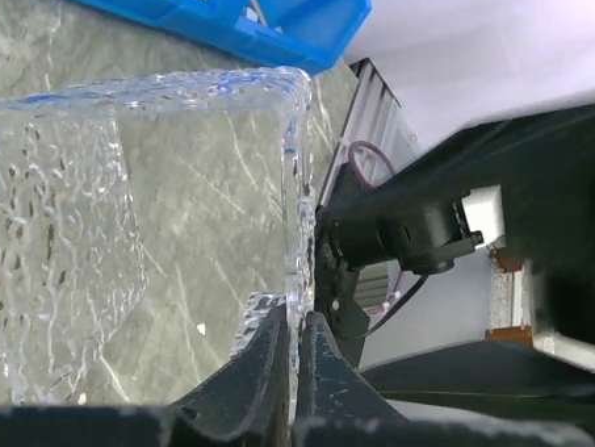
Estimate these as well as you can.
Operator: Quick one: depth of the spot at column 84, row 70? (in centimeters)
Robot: That's 38.1 centimeters.
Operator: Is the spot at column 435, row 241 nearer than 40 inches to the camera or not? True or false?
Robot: true
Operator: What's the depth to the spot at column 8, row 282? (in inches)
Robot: The spot at column 8, row 282 sits about 5.8 inches away.
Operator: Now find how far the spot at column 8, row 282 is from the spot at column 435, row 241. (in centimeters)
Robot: They're about 37.4 centimeters apart.
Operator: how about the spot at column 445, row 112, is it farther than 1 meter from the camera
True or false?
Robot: false
